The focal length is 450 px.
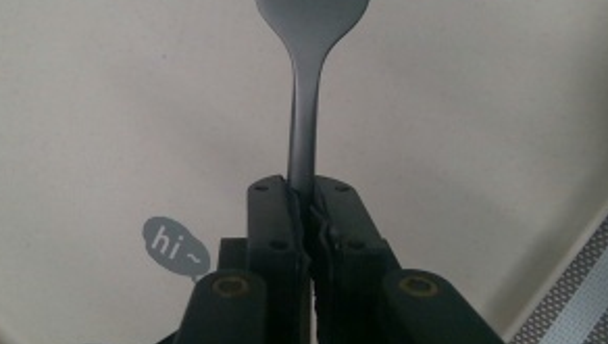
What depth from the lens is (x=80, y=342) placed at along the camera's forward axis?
17.9cm

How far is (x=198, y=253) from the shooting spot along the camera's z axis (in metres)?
0.178

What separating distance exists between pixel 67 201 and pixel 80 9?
0.085 meters

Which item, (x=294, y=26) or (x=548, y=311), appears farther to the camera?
(x=548, y=311)

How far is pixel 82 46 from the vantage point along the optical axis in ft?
0.627

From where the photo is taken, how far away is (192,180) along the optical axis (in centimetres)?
18.1

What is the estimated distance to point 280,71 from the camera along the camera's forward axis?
0.182 metres

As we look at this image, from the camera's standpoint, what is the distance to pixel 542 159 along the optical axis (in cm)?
16.9

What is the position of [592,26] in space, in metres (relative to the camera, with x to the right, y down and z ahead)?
(0.100, -0.051, 0.170)

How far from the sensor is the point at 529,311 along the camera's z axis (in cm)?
16.0

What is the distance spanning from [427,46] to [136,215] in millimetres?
133

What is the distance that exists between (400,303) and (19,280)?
7.18 inches

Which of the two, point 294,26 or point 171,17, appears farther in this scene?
point 171,17

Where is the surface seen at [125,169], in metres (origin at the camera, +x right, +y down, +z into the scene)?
(-0.075, -0.001, 0.184)

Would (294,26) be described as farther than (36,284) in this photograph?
No

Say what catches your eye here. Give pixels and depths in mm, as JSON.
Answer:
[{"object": "fork", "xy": [302, 124], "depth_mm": 96}, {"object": "tray", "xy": [30, 92], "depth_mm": 192}]

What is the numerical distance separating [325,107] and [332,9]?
87 millimetres

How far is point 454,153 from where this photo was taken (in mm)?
172
